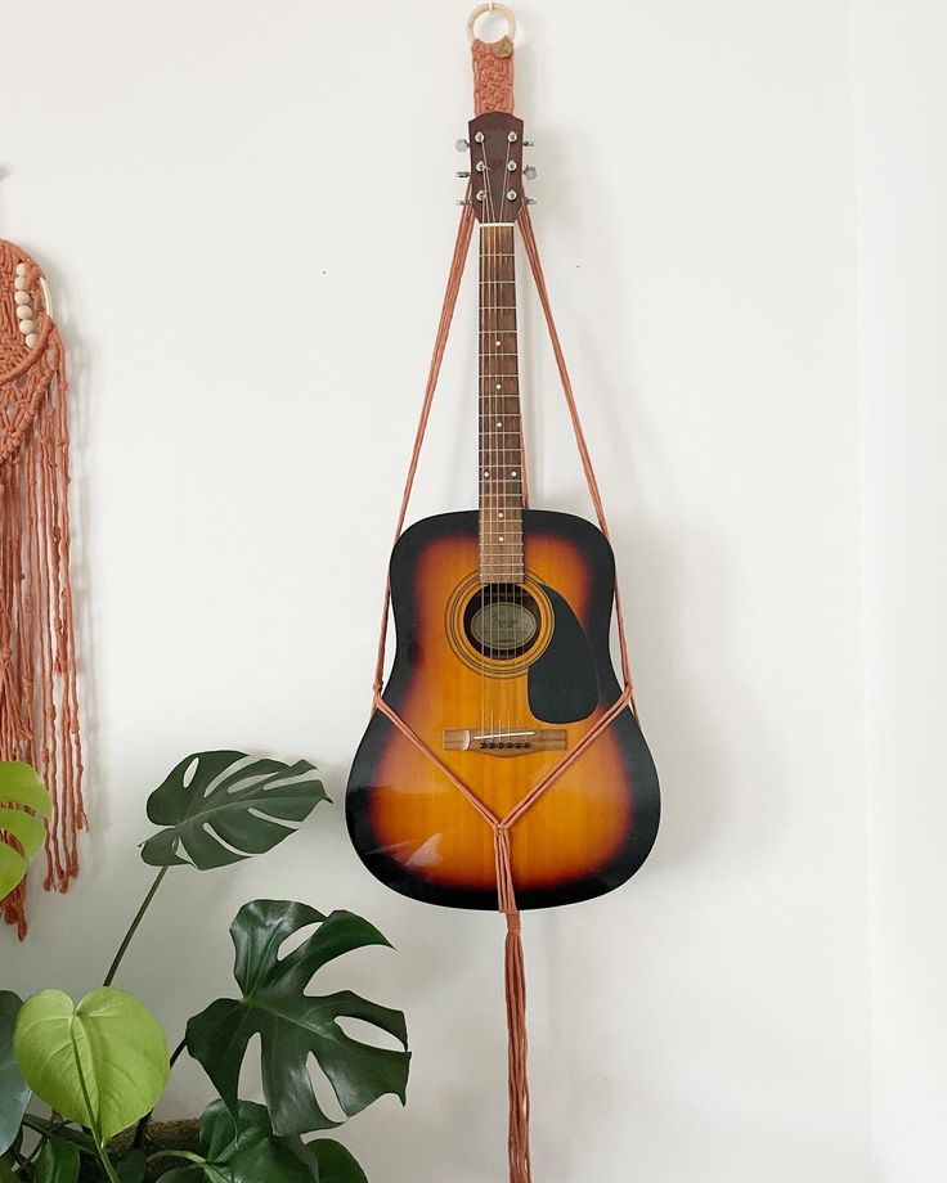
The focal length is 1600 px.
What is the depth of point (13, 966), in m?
2.18
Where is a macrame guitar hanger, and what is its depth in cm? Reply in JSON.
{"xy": [517, 984], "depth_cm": 206.6}
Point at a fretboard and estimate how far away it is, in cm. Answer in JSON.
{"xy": [498, 413], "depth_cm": 205.3}
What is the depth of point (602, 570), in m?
2.05
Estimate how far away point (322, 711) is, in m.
2.18
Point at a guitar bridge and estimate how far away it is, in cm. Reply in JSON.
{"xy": [505, 741], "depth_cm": 203.1}
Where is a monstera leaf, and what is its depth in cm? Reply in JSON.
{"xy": [297, 1019], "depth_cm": 189.8}
